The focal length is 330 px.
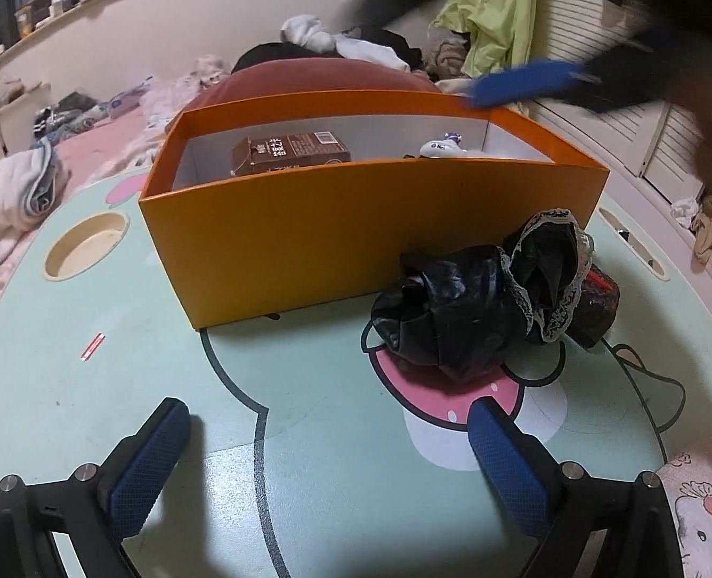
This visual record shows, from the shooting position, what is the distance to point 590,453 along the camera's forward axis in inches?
4.01

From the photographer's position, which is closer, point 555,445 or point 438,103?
point 555,445

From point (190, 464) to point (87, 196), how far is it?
282mm

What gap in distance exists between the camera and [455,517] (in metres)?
0.090

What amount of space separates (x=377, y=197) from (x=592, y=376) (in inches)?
5.33

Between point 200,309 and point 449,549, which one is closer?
point 449,549

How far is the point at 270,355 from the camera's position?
13.3cm

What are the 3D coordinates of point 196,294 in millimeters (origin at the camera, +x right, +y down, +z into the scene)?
(-66, 2, 125)

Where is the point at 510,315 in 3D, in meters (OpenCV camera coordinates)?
(0.057, 0.009, 0.111)

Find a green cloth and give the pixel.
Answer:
[495,14]

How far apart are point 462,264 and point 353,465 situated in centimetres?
8.2

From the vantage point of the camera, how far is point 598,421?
0.112m

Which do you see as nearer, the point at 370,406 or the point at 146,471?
the point at 146,471

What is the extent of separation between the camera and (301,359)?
0.133 metres

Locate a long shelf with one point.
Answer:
(36, 37)

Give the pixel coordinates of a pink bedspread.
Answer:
(90, 142)

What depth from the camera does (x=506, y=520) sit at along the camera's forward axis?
0.087 metres

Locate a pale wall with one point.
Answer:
(202, 14)

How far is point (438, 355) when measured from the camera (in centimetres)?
11.2

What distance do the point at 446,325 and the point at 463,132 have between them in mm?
218

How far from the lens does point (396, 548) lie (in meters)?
0.082
